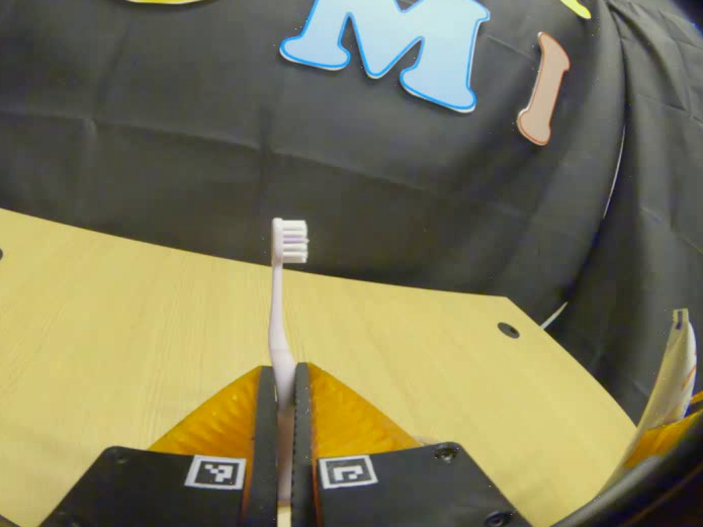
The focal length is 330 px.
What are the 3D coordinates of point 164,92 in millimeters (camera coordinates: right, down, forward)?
(-306, -333, 410)

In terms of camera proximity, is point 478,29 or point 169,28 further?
point 478,29

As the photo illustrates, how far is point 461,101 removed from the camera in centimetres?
57.2

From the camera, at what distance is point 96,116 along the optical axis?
14.90 inches

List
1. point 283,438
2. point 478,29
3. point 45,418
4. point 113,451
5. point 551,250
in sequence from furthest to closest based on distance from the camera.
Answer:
point 551,250 > point 478,29 > point 45,418 > point 283,438 > point 113,451

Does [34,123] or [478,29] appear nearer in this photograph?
[34,123]

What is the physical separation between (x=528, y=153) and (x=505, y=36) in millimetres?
317

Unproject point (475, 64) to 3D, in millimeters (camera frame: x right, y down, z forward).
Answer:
(306, -468, 545)

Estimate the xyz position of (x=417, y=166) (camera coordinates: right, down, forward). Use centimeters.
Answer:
(13.7, -21.1, 60.5)

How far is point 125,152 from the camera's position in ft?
1.44

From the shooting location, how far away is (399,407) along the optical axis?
12.54 inches

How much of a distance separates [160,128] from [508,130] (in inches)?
28.14

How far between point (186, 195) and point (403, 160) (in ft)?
1.39

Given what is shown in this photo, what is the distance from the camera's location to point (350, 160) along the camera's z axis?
0.57 metres

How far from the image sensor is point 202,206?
1.813 feet

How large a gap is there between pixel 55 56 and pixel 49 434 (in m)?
0.65

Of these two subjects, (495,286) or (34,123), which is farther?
(495,286)

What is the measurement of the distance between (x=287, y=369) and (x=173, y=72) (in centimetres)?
56.2

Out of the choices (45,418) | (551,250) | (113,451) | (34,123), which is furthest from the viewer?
(551,250)

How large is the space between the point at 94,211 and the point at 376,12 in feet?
2.37

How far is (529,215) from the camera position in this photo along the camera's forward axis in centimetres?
70.1

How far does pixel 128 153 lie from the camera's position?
44.3 cm

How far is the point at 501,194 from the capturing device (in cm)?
67.5
